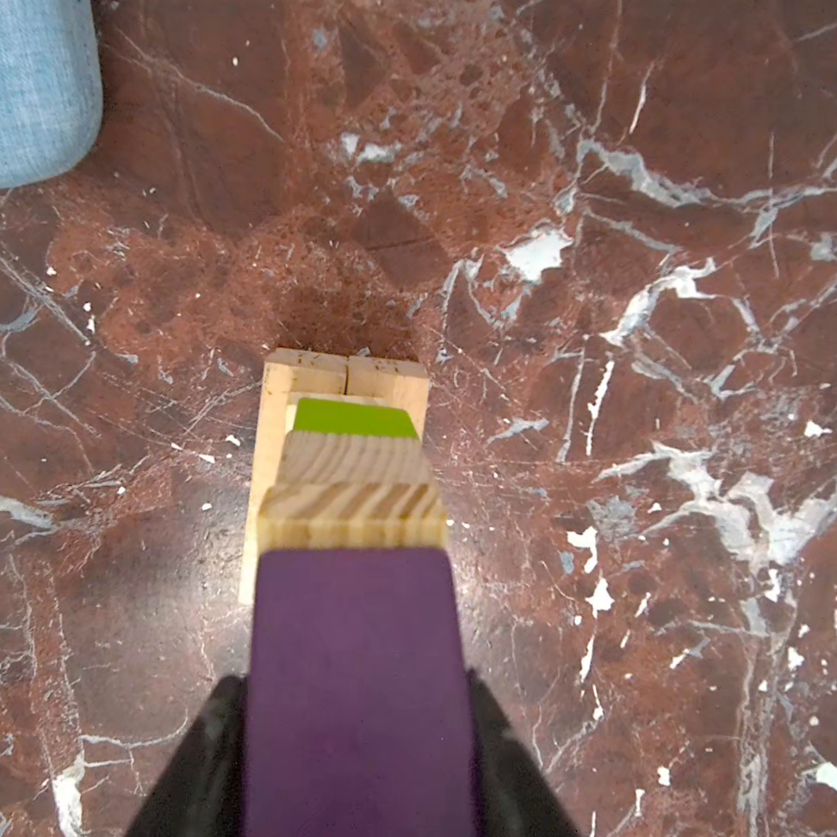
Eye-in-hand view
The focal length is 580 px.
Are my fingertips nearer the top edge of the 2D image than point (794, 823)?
Yes
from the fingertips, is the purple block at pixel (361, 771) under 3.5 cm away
Yes
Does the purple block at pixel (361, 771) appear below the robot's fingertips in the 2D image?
Yes
